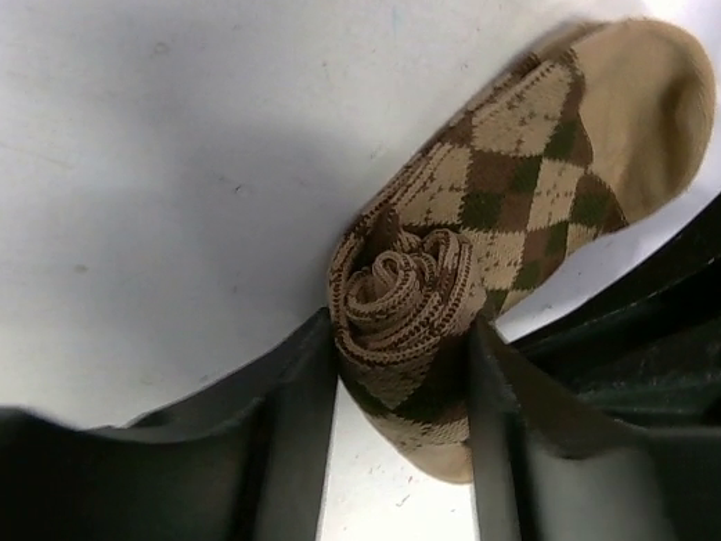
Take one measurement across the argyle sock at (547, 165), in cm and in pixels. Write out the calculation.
Physical size ≈ 14.0 cm
Endpoints: (365, 412), (655, 21)
Size in the image = √((655 − 365)² + (412 − 21)²) = 487 px
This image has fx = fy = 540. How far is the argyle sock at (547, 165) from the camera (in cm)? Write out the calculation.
Depth = focal length × physical size ÷ size in the image = 540 × 14.0 ÷ 487 = 15.5 cm
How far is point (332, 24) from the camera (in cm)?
11.8
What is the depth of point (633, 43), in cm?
16.0
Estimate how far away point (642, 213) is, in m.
0.206
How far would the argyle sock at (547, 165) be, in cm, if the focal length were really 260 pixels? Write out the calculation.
Depth = focal length × physical size ÷ size in the image = 260 × 14.0 ÷ 487 = 7.5 cm
